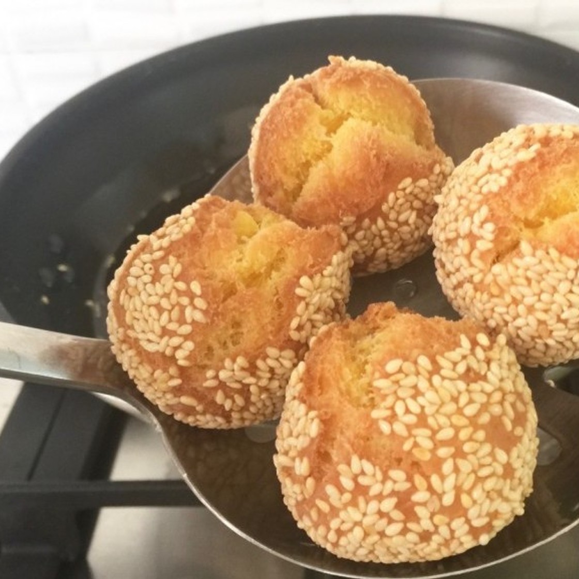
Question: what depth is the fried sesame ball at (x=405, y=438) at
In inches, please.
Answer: ~8.2 inches

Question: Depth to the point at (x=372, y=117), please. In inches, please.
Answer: ~9.9 inches

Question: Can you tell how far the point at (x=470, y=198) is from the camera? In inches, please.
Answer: ~9.2 inches

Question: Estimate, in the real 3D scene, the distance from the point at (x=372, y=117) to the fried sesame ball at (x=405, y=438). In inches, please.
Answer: ~3.0 inches

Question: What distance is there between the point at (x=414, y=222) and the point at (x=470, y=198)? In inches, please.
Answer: ~0.9 inches

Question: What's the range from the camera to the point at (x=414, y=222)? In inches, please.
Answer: ~10.0 inches

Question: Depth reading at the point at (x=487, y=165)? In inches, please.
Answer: ~9.2 inches

